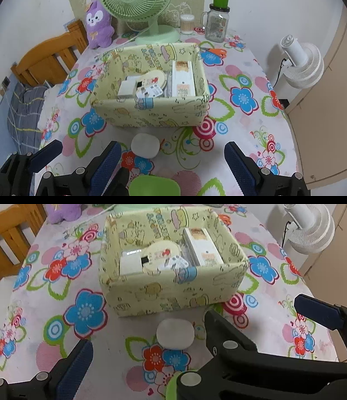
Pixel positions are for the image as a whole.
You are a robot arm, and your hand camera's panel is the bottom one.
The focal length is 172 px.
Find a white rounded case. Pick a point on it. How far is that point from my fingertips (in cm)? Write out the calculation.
Where the fingertips would meet: pixel (153, 338), depth: about 13.1 cm
White rounded case: pixel (175, 333), depth: about 23.7 cm
Forward = object depth - fingertip depth = 23.7 - 13.1 = 10.6 cm
Right of the fingertips: about 3.1 cm
Down from the fingertips: about 2.1 cm
Distance = sqrt(forward^2 + right^2 + down^2) = sqrt(10.6^2 + 3.1^2 + 2.1^2) = 11.2 cm
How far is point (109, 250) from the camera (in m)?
0.234
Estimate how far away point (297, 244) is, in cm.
53.7
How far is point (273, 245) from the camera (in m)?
0.367
